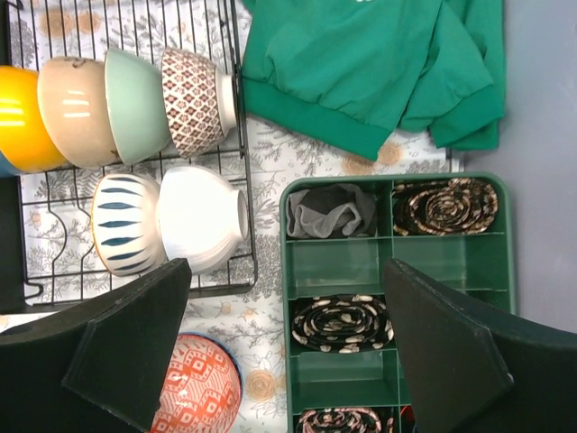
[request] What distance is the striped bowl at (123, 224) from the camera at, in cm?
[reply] Estimated at 32.8 centimeters.
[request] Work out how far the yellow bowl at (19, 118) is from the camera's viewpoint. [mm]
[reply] Depth: 339 millimeters.
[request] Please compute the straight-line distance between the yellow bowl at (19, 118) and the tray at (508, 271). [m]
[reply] 0.508 meters
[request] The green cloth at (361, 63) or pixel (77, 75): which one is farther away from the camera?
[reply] It's the green cloth at (361, 63).
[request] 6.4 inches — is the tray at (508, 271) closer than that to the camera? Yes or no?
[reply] No
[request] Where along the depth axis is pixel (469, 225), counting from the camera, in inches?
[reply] Roughly 15.1 inches from the viewpoint.
